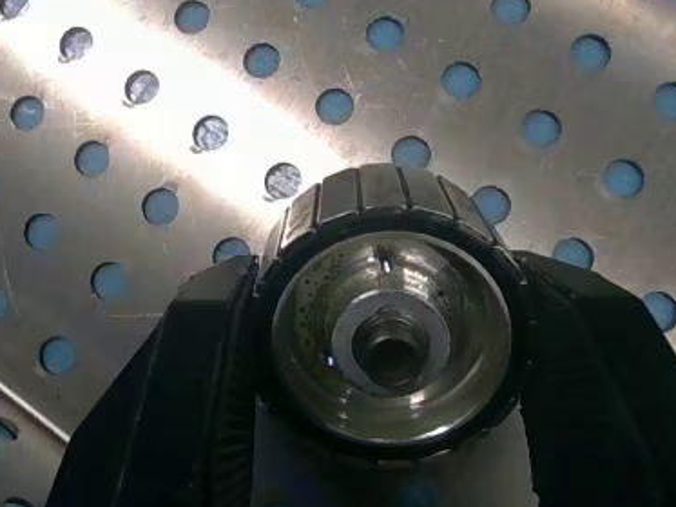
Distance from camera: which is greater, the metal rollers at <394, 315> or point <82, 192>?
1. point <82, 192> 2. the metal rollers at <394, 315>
1. point <82, 192>

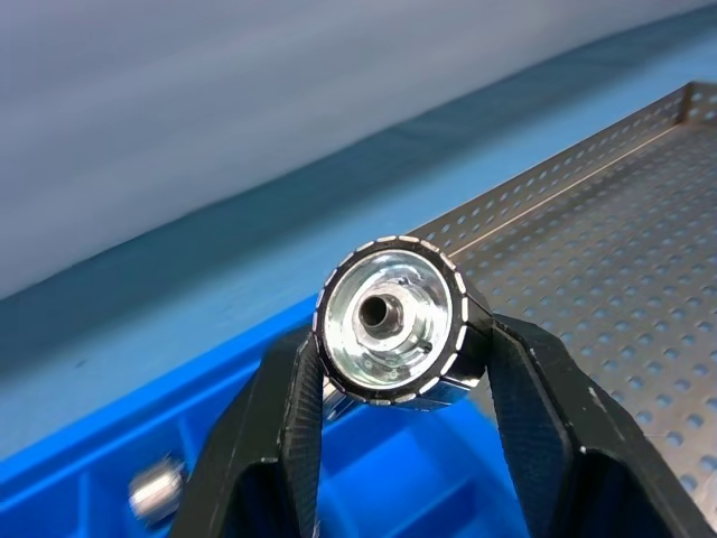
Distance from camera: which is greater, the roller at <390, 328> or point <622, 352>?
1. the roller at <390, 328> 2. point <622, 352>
2. point <622, 352>

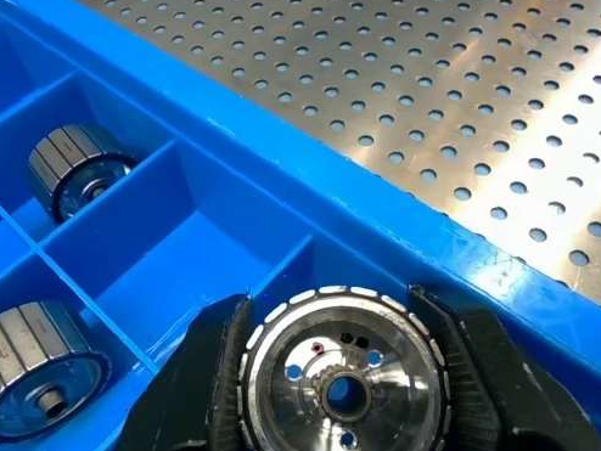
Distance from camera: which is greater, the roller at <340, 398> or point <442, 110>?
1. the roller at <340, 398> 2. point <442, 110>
2. point <442, 110>

